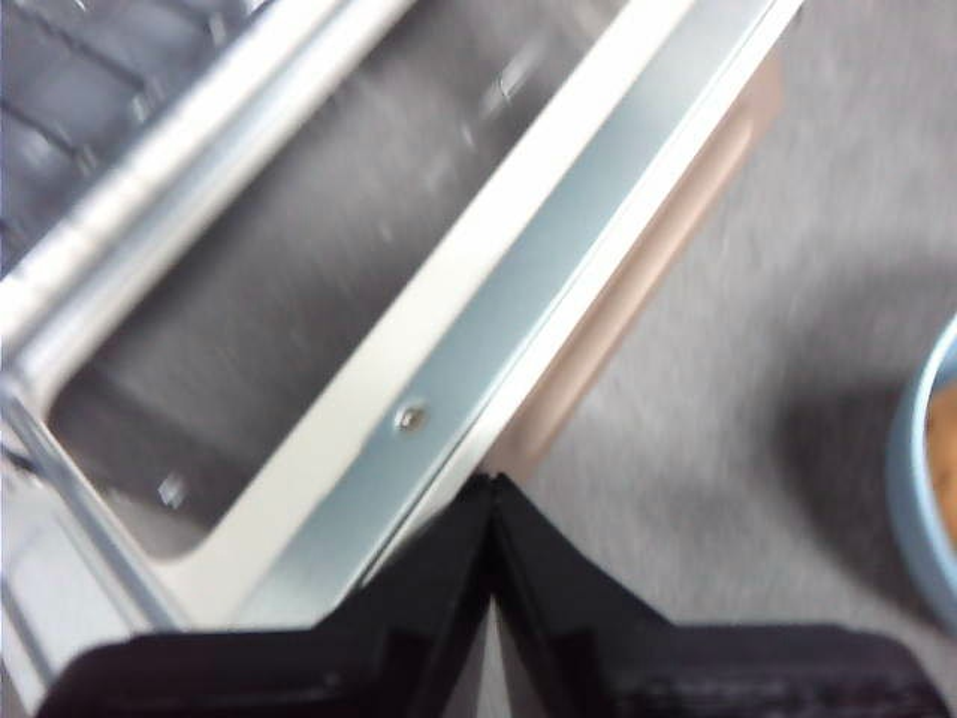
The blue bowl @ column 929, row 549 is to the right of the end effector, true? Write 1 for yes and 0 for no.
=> 1
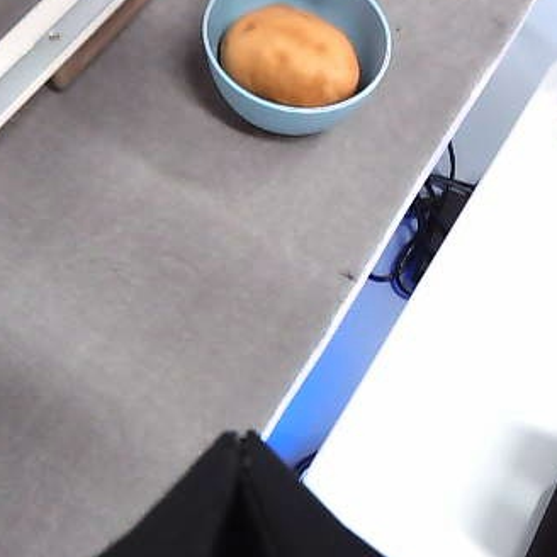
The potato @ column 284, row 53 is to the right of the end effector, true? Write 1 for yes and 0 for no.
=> 1
